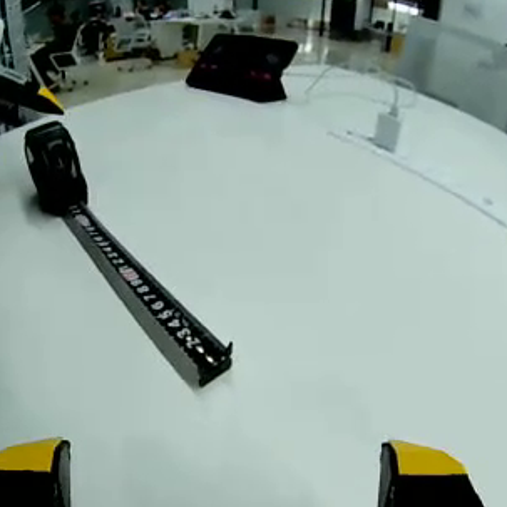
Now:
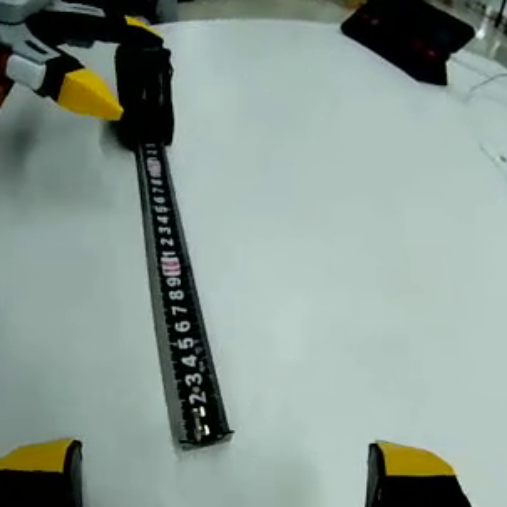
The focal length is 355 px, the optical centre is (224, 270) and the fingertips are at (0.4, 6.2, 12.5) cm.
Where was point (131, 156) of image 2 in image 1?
[59, 220]
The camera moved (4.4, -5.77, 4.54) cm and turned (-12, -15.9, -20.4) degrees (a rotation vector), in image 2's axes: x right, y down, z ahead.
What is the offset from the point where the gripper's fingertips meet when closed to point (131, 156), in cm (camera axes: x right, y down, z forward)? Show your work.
In image 1: (59, 220)
Lens distortion: too large to triangulate
Estimated depth ~ 28.2 cm
Right of the camera ~ -7.8 cm
Down from the camera ~ -9.6 cm
From the fingertips = (right, down, depth) - fingertips = (-7.8, -9.6, 28.2) - (0.4, 6.2, 12.5) = (-8.2, -15.8, 15.7) cm
Would the fingertips close on that exact spot? no
